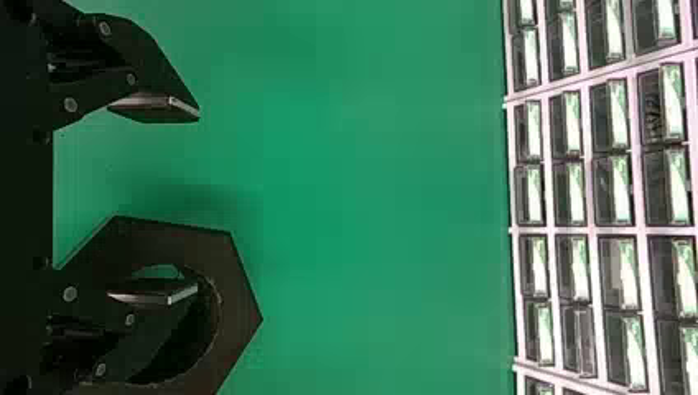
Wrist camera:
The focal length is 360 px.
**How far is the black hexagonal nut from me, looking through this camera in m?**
about 0.162 m

